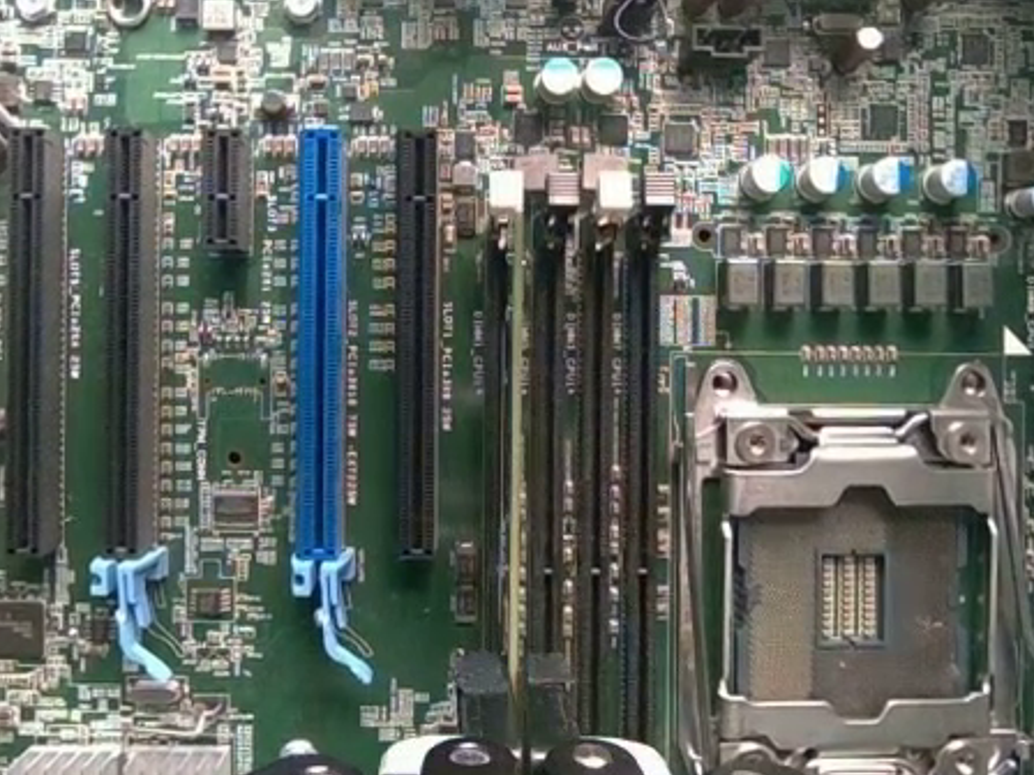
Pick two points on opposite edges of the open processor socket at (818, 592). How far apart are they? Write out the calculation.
Physical span ≈ 7.8 cm
Edge pixels: (681, 590), (1027, 597)
Apparent span = √((1027 - 681)² + (597 - 590)²) = 346 px
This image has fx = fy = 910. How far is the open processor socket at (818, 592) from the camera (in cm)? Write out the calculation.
Depth = focal length × physical span / apparent span = 910 × 7.8 / 346 = 20.5 cm
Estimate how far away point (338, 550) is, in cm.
19.3
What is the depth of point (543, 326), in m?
0.199
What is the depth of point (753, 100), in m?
0.202
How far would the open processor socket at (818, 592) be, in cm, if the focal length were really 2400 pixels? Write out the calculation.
Depth = focal length × physical span / apparent span = 2400 × 7.8 / 346 = 54.1 cm
